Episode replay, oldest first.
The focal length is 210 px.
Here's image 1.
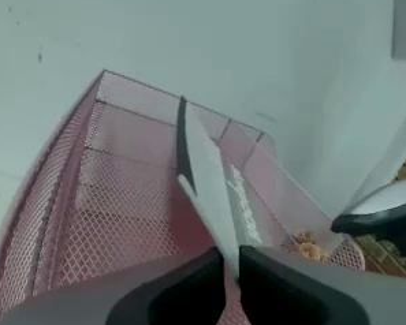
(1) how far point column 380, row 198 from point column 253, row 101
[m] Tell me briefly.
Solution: Close to 0.368 metres.
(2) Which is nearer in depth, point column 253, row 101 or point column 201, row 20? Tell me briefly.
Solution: Pretty sure it's point column 201, row 20.
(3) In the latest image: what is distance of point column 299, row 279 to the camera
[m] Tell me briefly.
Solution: About 0.066 metres from the camera.
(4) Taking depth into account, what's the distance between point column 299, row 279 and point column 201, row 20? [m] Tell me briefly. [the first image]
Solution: Roughly 0.384 metres in a straight line.
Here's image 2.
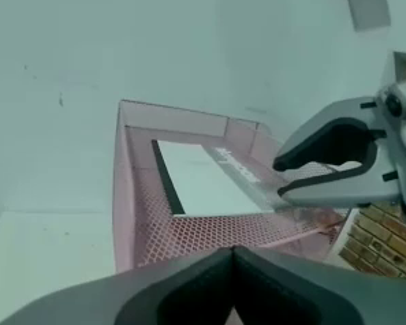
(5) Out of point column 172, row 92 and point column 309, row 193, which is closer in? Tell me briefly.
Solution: Point column 309, row 193, I think.
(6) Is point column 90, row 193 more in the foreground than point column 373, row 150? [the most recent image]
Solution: No.
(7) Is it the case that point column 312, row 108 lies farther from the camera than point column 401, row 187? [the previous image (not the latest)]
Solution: Yes.
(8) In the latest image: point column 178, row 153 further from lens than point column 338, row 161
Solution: Yes.
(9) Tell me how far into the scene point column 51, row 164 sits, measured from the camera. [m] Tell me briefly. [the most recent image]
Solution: Looks like 0.394 metres.
